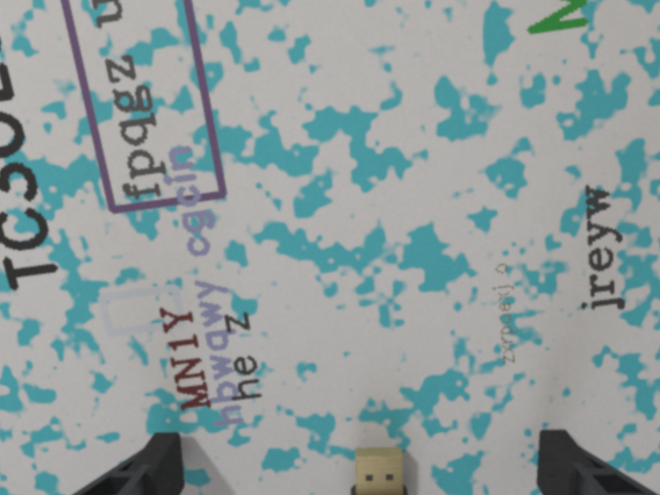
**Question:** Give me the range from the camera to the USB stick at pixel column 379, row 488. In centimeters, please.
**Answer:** about 12.1 centimeters

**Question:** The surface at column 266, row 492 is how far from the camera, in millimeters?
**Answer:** about 130 millimeters

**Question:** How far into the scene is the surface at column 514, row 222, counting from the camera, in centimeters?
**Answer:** about 11.5 centimeters

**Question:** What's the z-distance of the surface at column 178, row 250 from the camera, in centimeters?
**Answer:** about 11.9 centimeters

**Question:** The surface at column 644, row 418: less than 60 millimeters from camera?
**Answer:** no

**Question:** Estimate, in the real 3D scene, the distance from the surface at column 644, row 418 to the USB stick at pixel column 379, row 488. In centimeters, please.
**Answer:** about 7.3 centimeters

